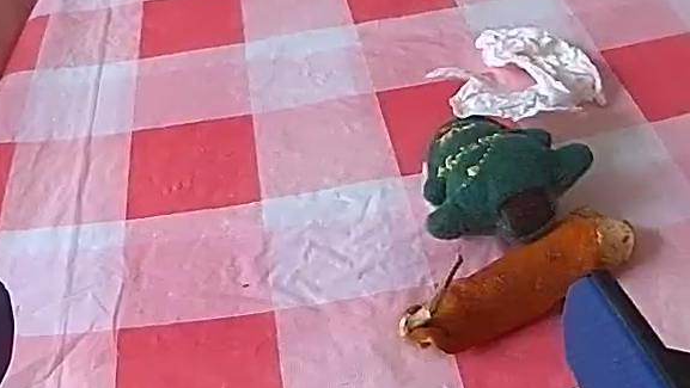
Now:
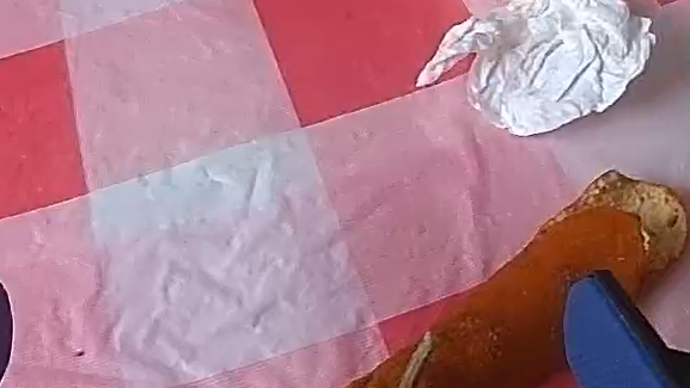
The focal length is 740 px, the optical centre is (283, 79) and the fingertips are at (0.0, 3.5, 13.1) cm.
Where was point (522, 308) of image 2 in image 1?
[519, 269]
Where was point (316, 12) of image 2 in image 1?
[419, 112]
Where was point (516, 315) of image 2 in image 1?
[514, 272]
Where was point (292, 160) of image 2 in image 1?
[393, 193]
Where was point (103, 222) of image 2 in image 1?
[269, 217]
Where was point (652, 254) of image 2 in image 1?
[608, 256]
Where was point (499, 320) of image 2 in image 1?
[503, 272]
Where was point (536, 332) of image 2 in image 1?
[527, 284]
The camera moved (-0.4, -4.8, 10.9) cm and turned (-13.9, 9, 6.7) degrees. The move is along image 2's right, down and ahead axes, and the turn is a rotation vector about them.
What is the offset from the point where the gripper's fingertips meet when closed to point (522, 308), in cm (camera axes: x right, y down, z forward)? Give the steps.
Match in image 1: (519, 269)
Lens distortion: significant, but it mostly cancels in the depth
With the camera's turn undone = (519, 269) rotated by (13.9, -9, -6.7) degrees = (400, 62)
Parallax in y = 62 − 308 = -246 px
Pixels from centre = 62 − 79 = -17 px
Depth = (focal length × move down − pixels from centre × move ahead) / parallax = (740 × (-4.8) − (-17) × 10.9) / (-246) = (-3552 − (-185.3)) / (-246) = -3366.7 / (-246) = 13.7 cm
Right of the camera ≈ 4.8 cm
Down from the camera ≈ 4.6 cm
From the fingertips = (right, down, depth) − fingertips = (4.8, 4.6, 13.7) − (0.0, 3.5, 13.1) = (4.8, 1.1, 0.6) cm
Between the fingers? maybe
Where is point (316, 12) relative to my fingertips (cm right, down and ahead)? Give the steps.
Match in image 1: (419, 112)
Lens distortion: small
With the camera's turn undone = (419, 112) rotated by (13.9, -9, -6.7) degrees = (295, -78)
Parallax in y = -78 − 12 = -90 px
Pixels from centre = -78 − 79 = -157 px
Depth = (focal length × move down − pixels from centre × move ahead) / parallax = (740 × (-4.8) − (-157) × 10.9) / (-90) = (-3552 − (-1711.3)) / (-90) = -1840.7 / (-90) = 20.5 cm
Right of the camera = (x − centre x) × depth / focal length = (316 − 283) × 20.5 / 740 = 0.9 cm
Down from the camera = (y − centre y) × depth / focal length = (12 − 79) × 20.5 / 740 = -1.9 cm
From the fingertips = (right, down, depth) − fingertips = (0.9, -1.9, 20.5) − (0.0, 3.5, 13.1) = (0.9, -5.4, 7.4) cm
Between the fingers? no
